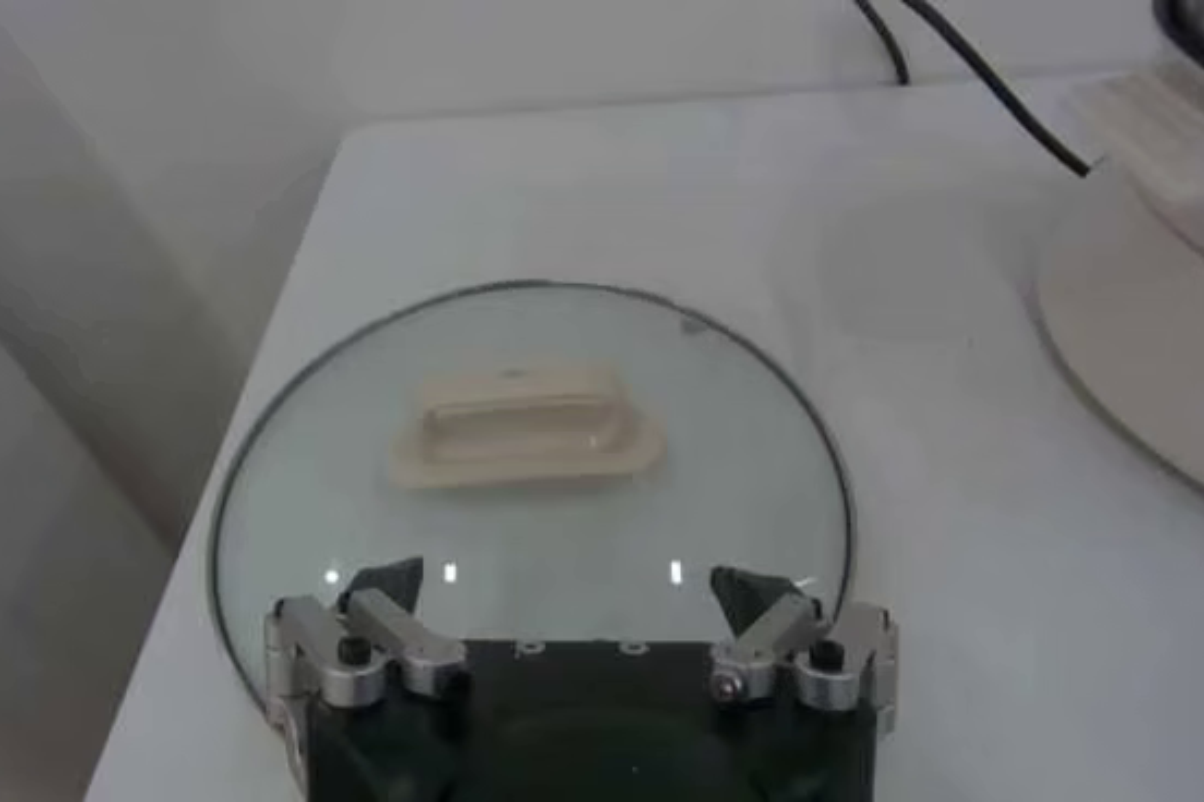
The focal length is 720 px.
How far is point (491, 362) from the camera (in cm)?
37.6
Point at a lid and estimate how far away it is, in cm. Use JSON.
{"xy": [583, 378], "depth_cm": 28.2}
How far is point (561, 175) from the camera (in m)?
0.508
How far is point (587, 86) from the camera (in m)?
0.566
